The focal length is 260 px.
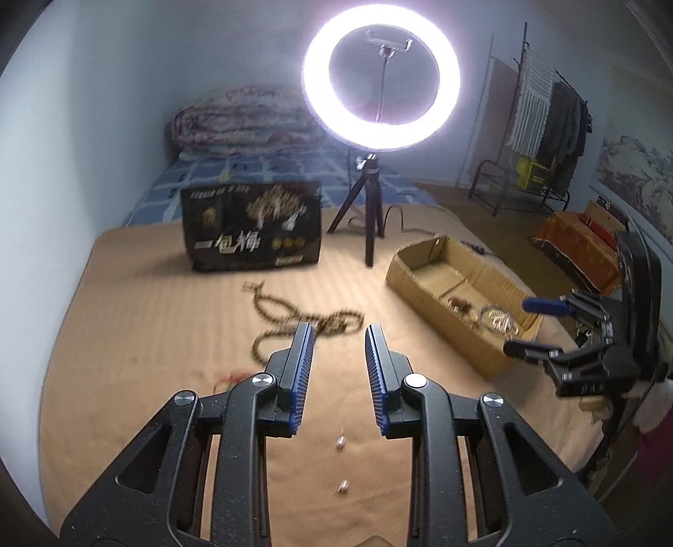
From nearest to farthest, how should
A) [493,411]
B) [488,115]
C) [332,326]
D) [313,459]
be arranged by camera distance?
[493,411] < [313,459] < [332,326] < [488,115]

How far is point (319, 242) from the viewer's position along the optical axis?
450 millimetres

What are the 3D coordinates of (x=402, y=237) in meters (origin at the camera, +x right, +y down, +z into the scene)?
(0.151, -0.067, 0.592)

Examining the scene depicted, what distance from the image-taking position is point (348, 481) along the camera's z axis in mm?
196

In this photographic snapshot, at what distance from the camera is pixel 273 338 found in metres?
0.33

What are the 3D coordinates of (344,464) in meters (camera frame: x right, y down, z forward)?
(0.007, 0.207, 0.212)

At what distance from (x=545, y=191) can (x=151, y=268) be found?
283.9 cm

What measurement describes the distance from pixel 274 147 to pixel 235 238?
82.3 cm

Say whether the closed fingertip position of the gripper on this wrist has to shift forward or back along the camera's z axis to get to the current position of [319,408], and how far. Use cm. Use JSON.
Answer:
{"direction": "forward", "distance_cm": 13.1}

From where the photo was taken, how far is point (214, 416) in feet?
0.20

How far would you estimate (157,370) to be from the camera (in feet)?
0.83

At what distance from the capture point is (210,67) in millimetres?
961

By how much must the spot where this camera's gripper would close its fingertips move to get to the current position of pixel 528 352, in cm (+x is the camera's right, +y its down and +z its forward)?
(15.2, 3.4, 2.6)

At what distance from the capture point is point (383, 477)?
0.659 ft

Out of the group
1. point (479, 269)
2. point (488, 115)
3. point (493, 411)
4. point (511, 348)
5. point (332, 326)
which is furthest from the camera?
point (488, 115)

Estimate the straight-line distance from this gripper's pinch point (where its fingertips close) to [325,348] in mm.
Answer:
214

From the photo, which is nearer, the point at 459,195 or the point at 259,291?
the point at 259,291

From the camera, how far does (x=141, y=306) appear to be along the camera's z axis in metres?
0.32

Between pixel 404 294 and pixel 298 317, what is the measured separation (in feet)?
0.57

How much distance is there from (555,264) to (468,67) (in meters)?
1.61

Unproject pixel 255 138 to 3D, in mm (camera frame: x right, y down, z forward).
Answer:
(-360, -553, 994)

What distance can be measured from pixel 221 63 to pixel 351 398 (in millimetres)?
1569

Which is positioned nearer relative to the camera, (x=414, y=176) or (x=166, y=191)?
(x=166, y=191)

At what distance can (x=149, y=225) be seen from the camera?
1.616 feet

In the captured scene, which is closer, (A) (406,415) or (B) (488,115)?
(A) (406,415)

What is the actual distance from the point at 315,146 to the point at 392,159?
34.82 inches

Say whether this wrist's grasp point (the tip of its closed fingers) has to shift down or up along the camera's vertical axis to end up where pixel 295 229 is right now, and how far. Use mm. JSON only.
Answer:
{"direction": "up", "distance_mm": 94}
